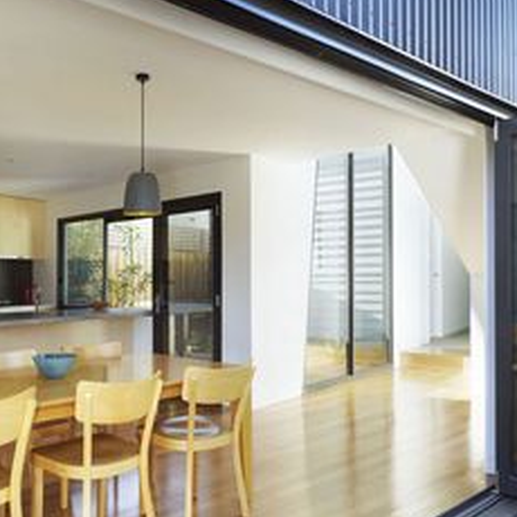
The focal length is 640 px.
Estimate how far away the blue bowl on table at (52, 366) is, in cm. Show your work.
Edge pixels: (34, 364), (75, 362)
Actual size ≈ 22.3 cm
Apparent size = sqrt((75 - 34)^2 + (364 - 362)^2) = 41 px
Depth = focal length * actual size / apparent size = 640 * 22.3 / 41 = 348.1 cm
